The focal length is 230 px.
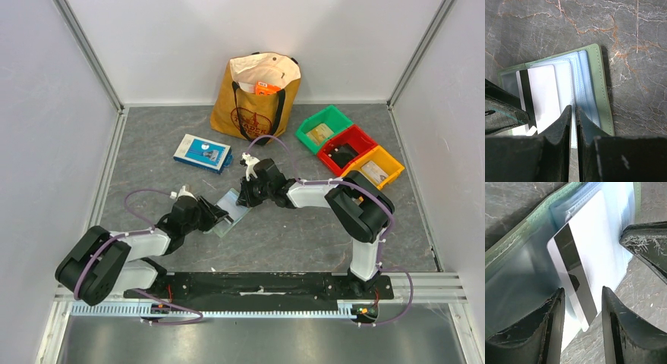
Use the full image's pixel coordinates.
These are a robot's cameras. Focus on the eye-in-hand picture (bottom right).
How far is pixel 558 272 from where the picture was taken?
5.32 inches

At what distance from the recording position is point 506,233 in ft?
0.371

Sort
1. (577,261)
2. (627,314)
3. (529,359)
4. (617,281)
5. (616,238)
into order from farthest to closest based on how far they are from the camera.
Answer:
(617,281) > (616,238) > (577,261) > (627,314) > (529,359)

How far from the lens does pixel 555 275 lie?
14.8cm

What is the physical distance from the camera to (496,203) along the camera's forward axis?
0.341ft

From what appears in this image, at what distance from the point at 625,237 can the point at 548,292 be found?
0.069m

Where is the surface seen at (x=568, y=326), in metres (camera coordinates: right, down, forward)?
(-0.005, 0.038, 0.164)

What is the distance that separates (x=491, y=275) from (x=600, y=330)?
13.7 centimetres

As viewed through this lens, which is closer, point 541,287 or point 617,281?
point 541,287

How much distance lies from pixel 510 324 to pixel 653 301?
0.792 feet

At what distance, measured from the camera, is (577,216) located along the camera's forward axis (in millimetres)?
127

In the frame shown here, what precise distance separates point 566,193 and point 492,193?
42mm

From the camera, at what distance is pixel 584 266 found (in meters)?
0.151

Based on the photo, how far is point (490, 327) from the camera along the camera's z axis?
12.2 cm

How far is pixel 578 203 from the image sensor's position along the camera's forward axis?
126 mm

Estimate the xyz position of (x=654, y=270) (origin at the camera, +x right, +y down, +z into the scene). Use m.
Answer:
(0.061, -0.002, 0.175)
